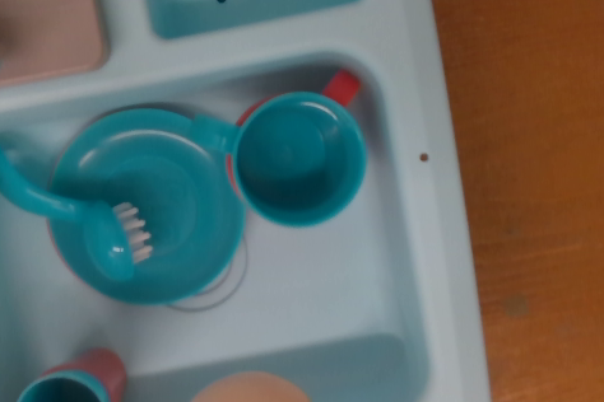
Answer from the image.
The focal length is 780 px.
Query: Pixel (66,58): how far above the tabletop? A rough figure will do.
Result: roughly 4 inches
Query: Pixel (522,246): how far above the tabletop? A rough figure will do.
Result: roughly 0 inches
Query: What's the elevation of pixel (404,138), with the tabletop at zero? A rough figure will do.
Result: roughly 4 inches
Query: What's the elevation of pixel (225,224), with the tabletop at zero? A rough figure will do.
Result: roughly 2 inches
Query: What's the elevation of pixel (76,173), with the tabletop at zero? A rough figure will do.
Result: roughly 2 inches
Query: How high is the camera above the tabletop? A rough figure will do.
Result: roughly 17 inches
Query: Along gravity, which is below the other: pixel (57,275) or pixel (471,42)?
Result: pixel (471,42)
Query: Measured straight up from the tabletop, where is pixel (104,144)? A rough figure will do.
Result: roughly 2 inches
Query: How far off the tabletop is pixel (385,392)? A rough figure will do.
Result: roughly 3 inches
